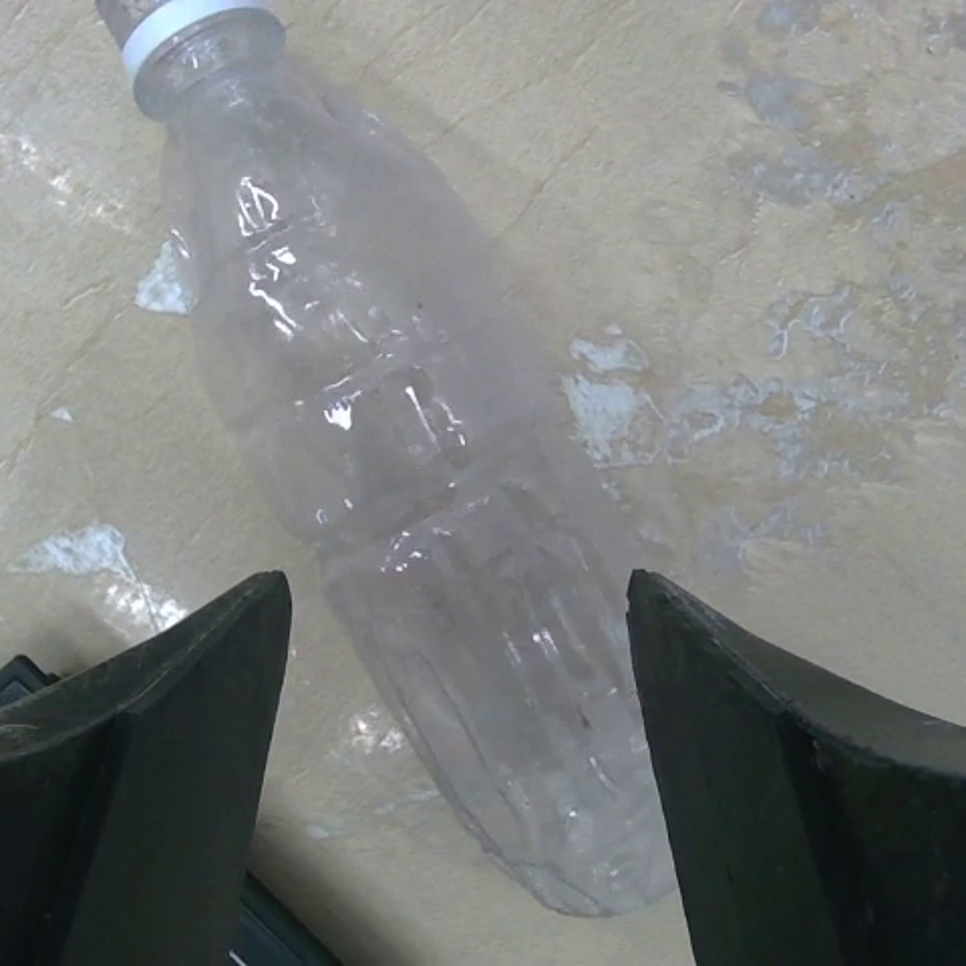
Operator: If this image were projected onto a thin screen and watched from in front of the screen, would the bottle at (x=445, y=548) appear to the left or right of the white cap at (x=137, y=49)?
Robot: Right
Operator: In the camera image, is it false that the bottle at (x=445, y=548) isn't on the white cap at (x=137, y=49)'s left?
Robot: No
